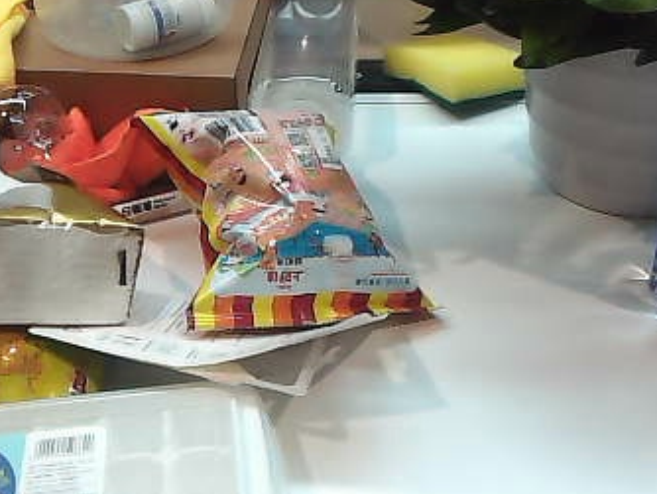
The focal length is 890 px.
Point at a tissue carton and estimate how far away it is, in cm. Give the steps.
Location: (56, 262)
Edge pixels: (29, 205), (29, 323)
Apparent size = 323 - 205 = 118 px
Real size ≈ 6.2 cm
Depth = focal length * real size / apparent size = 890 * 6.2 / 118 = 46.8 cm
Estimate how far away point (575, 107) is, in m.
0.534
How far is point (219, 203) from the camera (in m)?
0.513
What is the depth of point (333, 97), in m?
0.606
